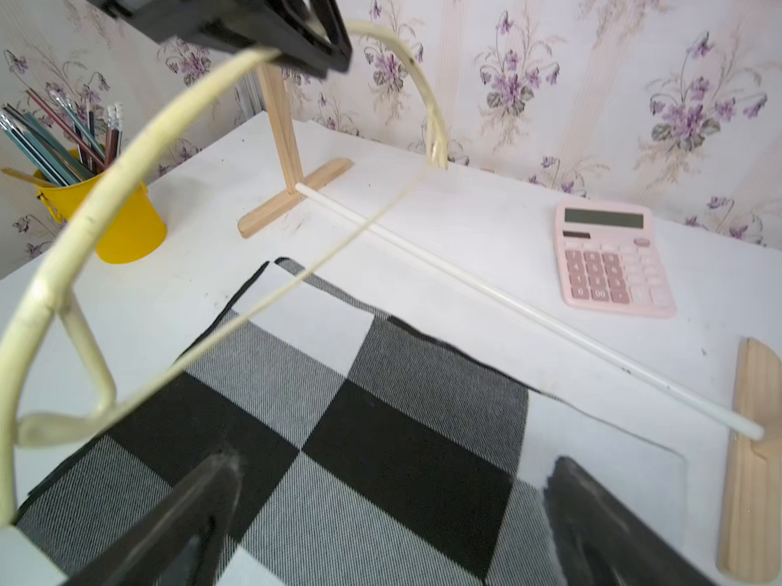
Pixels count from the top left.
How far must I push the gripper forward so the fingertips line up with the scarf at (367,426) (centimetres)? 16.2
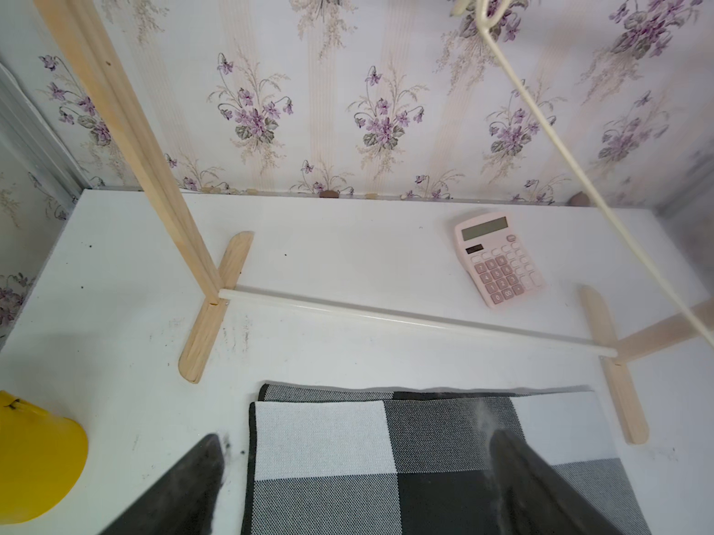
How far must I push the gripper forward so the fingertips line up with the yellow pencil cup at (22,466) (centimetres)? 10.6
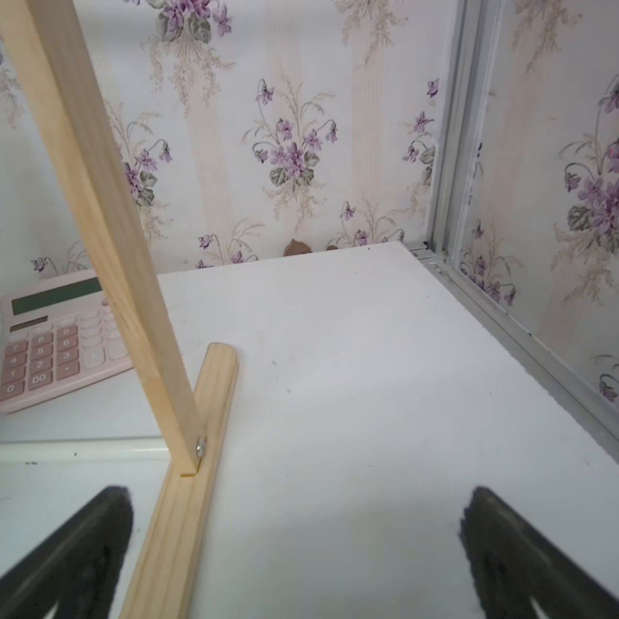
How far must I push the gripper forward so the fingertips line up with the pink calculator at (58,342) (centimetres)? 22.1
